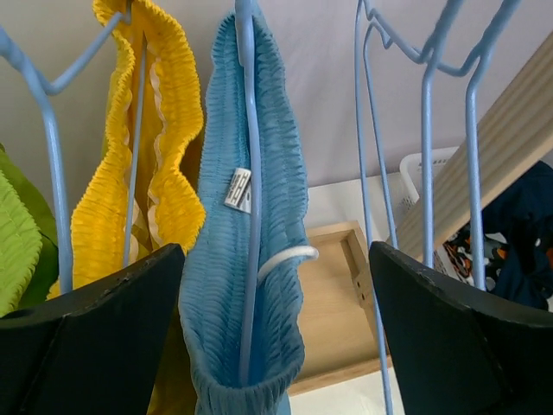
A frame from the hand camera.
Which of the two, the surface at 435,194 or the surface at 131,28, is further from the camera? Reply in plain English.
The surface at 435,194, I'd say.
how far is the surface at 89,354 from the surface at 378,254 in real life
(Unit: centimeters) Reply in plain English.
I'd say 10.5 cm.
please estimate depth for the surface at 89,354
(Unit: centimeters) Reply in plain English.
I'd estimate 7.6 cm.
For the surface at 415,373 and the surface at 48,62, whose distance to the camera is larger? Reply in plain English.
The surface at 48,62 is more distant.
